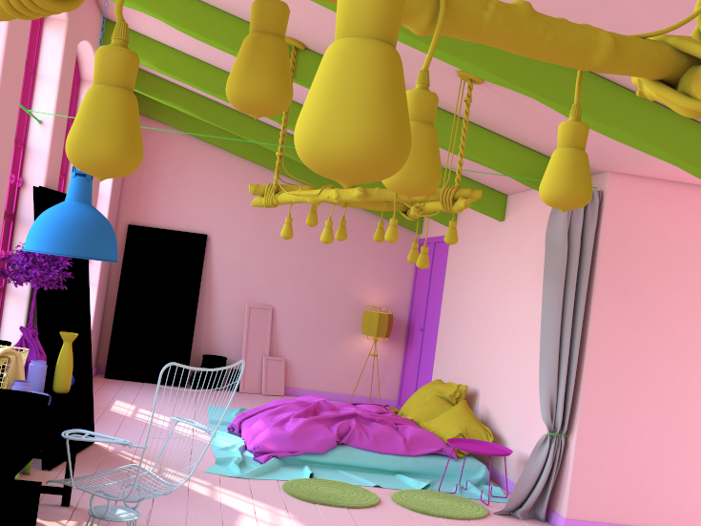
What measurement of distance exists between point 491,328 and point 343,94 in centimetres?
867

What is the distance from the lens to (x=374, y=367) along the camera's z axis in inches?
503

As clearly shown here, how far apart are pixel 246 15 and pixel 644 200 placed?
3539 millimetres

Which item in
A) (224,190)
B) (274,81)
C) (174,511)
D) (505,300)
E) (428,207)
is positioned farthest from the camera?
(224,190)

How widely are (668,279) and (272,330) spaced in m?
6.69

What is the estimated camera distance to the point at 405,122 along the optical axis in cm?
71

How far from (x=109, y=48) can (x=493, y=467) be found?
8.04m

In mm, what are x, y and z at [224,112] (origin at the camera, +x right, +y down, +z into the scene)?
(-1581, -1892, 10552)

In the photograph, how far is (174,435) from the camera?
8.48 meters

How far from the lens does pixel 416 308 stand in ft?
41.2

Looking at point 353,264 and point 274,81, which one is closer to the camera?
point 274,81

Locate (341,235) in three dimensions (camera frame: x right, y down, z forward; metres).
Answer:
(-0.07, -0.23, 6.94)

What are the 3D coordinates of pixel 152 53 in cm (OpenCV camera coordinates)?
(-204, -215, 863)

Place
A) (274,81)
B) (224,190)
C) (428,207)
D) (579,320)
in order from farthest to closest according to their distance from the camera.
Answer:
(224,190) > (579,320) > (428,207) > (274,81)

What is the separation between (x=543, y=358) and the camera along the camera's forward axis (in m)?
7.01

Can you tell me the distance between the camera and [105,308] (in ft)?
39.7

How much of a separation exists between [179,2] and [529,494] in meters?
4.99

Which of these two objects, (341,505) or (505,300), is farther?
(505,300)

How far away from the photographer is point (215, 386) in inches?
472

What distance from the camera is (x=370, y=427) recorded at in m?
8.34

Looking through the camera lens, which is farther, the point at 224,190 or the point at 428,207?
the point at 224,190

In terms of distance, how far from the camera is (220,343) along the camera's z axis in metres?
12.4

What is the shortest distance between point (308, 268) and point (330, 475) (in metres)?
5.27
